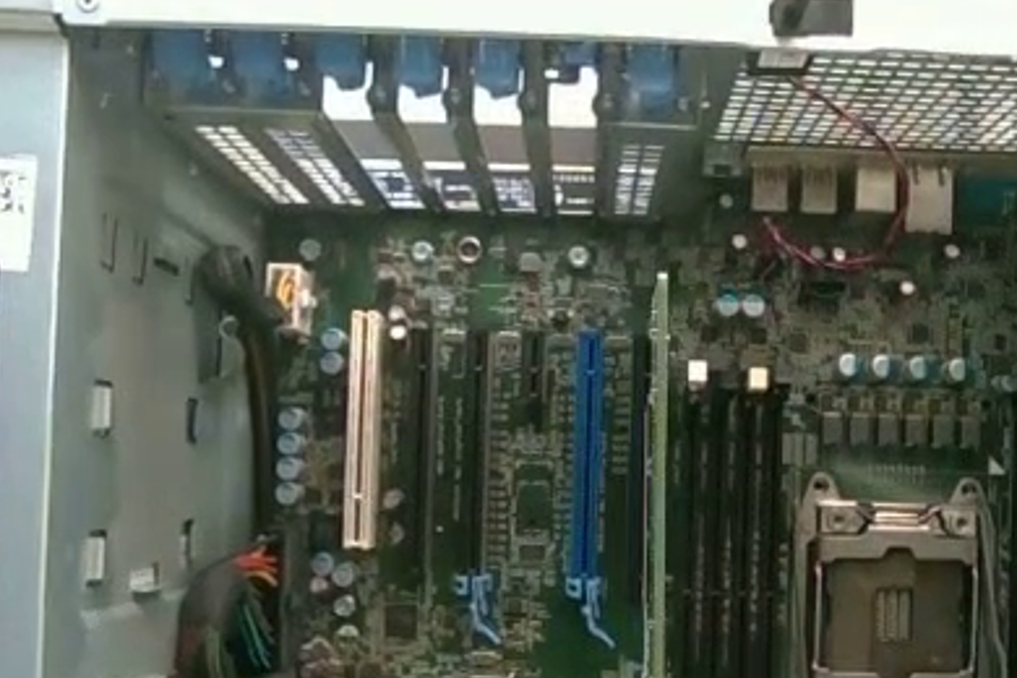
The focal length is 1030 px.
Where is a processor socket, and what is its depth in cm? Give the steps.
Location: (885, 614)
Opposite edges: (795, 611), (980, 614)
Size in the image = √((980 − 795)² + (614 − 611)²) = 185 px
True size ≈ 6.9 cm
Distance = focal length × true size ÷ size in the image = 1030 × 6.9 ÷ 185 = 38.4 cm
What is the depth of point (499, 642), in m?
0.379
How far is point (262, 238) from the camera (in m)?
0.376
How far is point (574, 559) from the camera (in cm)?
37.4
